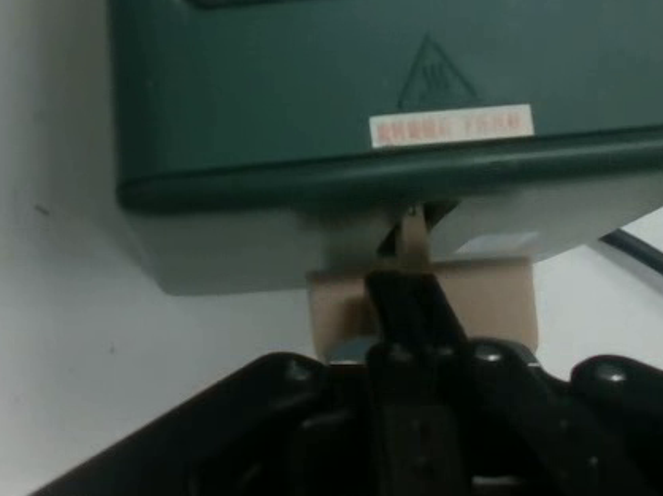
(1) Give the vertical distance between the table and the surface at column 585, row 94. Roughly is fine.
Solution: 16 centimeters
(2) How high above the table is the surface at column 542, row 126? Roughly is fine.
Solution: 16 centimeters
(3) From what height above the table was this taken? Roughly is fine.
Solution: 33 centimeters
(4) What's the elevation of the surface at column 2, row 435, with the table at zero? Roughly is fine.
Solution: 0 centimeters
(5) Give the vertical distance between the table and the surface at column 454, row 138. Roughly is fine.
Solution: 16 centimeters
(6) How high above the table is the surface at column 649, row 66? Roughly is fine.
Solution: 16 centimeters
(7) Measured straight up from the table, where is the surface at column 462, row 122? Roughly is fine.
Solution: 16 centimeters
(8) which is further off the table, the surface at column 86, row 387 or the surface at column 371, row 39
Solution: The surface at column 371, row 39
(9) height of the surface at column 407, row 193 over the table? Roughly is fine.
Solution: 15 centimeters
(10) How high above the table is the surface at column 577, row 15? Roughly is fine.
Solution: 16 centimeters
